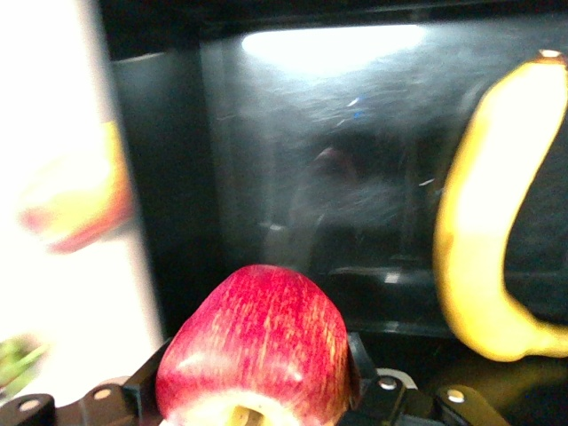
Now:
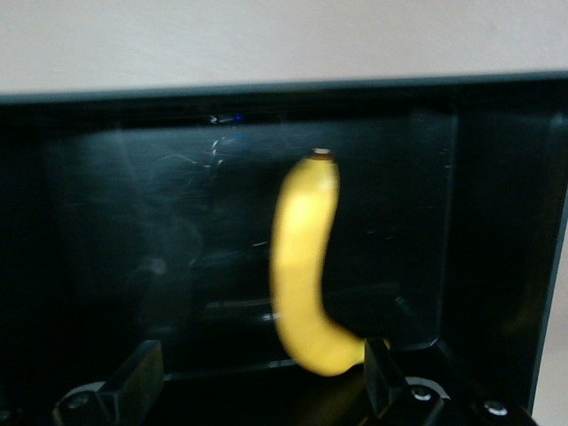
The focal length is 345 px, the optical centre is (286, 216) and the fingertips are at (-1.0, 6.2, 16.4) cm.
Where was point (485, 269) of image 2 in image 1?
out of view
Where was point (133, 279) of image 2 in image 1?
[273, 207]
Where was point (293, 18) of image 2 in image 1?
out of view
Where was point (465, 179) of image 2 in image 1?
out of view
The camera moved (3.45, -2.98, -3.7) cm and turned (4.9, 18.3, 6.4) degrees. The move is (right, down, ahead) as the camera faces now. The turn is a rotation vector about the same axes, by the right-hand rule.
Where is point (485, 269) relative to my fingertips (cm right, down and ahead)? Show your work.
Match in image 1: out of view, so can't triangulate
Depth by eye ≈ 25.2 cm
Right of the camera ≈ 14.7 cm
Down from the camera ≈ 3.9 cm
Offset = (right, down, depth) − fingertips = (14.7, 3.9, 25.2) − (-1.0, 6.2, 16.4) = (15.7, -2.3, 8.8) cm
Between the fingers? no
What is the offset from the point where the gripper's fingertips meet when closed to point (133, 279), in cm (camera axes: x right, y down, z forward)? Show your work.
Match in image 1: (273, 207)
Lens distortion: small
Without the rotation = (273, 207) rotated by (-4.9, -18.3, -6.4) degrees = (158, 245)
Parallax in y = 245 − 279 = -34 px
Pixels from centre = 245 − 216 = 29 px
Depth = (focal length × move down − pixels from centre × move ahead) / parallax = (345 × (-2.98) − 29 × (-3.7)) / (-34) = (-1028.1 − (-107.3)) / (-34) = -920.8 / (-34) = 27.1 cm
Right of the camera = (x − centre x) × depth / focal length = (133 − 286) × 27.1 / 345 = -12.0 cm
Down from the camera = (y − centre y) × depth / focal length = (279 − 216) × 27.1 / 345 = 4.9 cm
Offset = (right, down, depth) − fingertips = (-12.0, 4.9, 27.1) − (-1.0, 6.2, 16.4) = (-11.0, -1.3, 10.7) cm
Between the fingers? no
